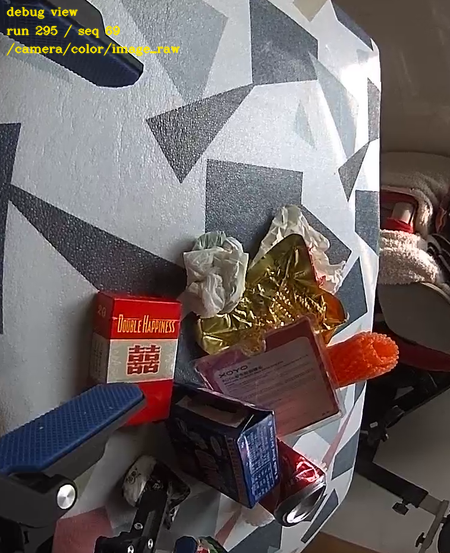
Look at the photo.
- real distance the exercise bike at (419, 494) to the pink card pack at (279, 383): 100.4cm
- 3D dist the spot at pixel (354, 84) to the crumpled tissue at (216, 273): 40.4cm
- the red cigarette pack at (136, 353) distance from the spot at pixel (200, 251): 8.3cm
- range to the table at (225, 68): 28.2cm
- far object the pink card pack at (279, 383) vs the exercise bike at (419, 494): The exercise bike
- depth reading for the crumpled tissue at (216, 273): 25.4cm
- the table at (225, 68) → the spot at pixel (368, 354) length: 28.7cm
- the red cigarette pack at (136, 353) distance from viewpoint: 22.8cm
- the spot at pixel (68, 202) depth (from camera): 20.5cm
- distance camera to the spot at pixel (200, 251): 25.5cm
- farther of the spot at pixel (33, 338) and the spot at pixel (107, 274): The spot at pixel (107, 274)
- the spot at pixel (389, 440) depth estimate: 128.7cm
